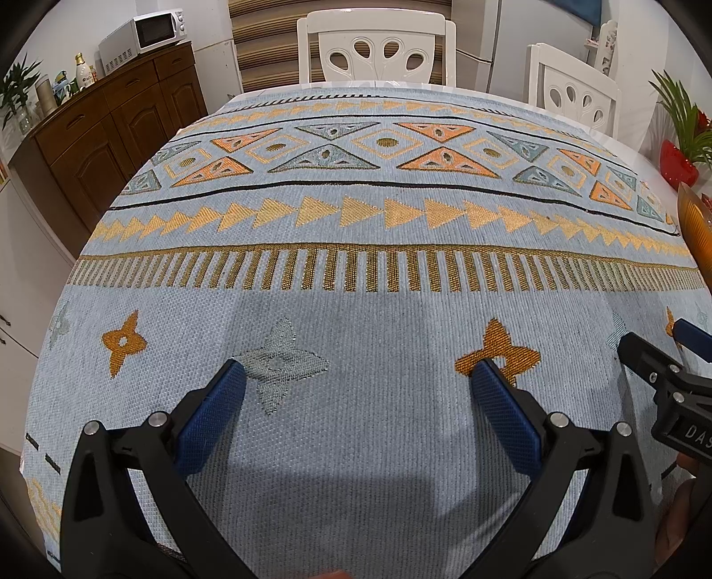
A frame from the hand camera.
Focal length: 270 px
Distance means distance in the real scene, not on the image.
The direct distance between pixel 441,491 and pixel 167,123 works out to 161.4 cm.
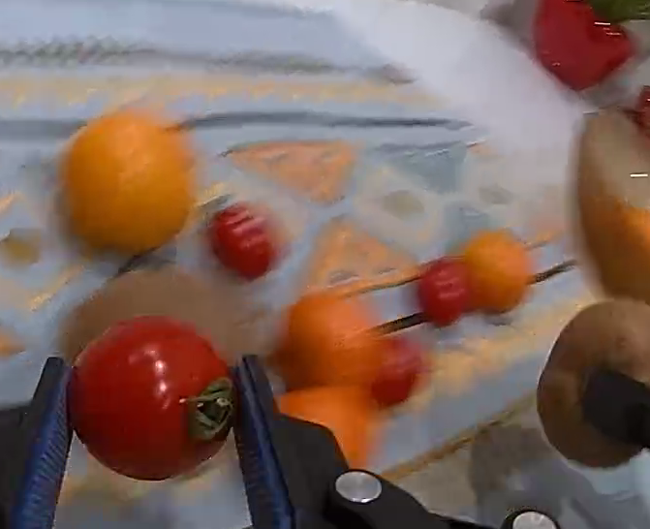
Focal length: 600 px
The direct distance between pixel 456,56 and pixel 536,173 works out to 20.6 cm.
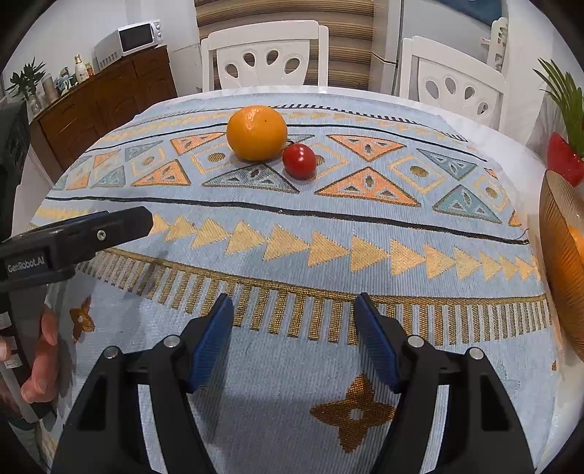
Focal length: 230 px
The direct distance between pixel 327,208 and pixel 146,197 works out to 16.9 cm.
